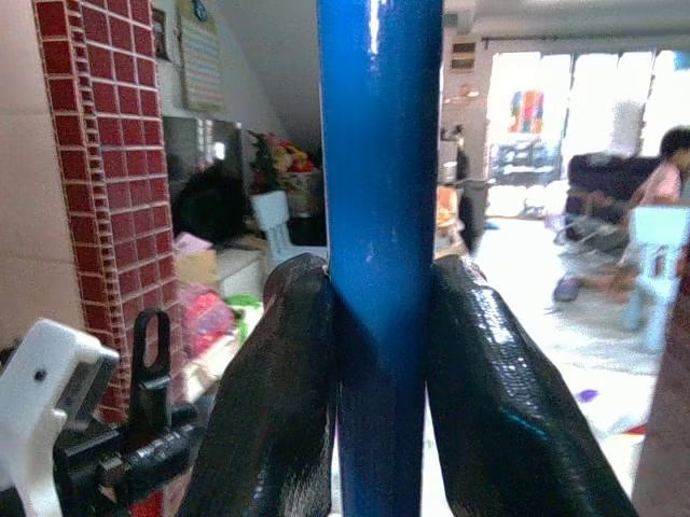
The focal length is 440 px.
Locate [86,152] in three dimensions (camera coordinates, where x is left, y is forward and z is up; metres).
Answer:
(0.406, 0.692, 0.164)

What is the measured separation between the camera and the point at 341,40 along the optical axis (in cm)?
6.9

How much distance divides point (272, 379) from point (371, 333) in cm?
2.5

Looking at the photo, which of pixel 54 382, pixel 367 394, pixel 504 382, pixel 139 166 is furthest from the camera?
pixel 139 166

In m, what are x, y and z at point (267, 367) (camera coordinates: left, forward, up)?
(0.011, 0.063, -0.016)

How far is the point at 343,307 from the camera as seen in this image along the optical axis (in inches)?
3.23

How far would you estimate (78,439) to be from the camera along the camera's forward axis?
218 millimetres

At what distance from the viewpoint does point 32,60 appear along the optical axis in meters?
0.673

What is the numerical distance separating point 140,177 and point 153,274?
0.182 meters

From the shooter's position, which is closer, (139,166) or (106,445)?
(106,445)

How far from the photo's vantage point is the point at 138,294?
0.800 meters

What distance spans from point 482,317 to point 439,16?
0.049 m

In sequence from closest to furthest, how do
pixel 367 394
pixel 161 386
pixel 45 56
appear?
pixel 367 394 → pixel 161 386 → pixel 45 56

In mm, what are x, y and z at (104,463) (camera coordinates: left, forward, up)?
(121, 222, -105)

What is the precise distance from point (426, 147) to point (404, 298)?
0.088 feet

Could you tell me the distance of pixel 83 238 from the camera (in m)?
0.731

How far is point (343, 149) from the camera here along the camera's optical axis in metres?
0.073

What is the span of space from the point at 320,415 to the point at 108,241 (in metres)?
0.776

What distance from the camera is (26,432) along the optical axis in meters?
0.195

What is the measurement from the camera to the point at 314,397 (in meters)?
0.061

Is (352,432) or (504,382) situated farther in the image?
(352,432)

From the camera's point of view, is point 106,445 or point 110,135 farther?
point 110,135
